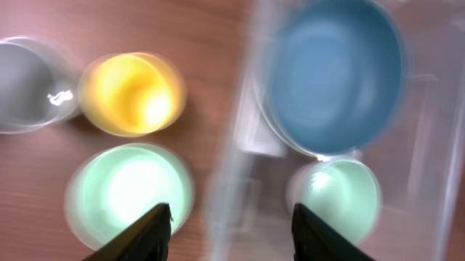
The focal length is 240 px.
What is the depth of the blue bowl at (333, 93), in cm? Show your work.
Physical size ≈ 18.5 cm
Edges: (272, 62), (401, 90)
Size in the image = √((401 − 272)² + (90 − 62)²) = 132 px
Distance = focal length × physical size ÷ size in the image = 240 × 18.5 ÷ 132 = 33.6 cm
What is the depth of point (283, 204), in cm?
36.1
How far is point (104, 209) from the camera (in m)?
0.293
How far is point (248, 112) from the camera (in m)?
0.342
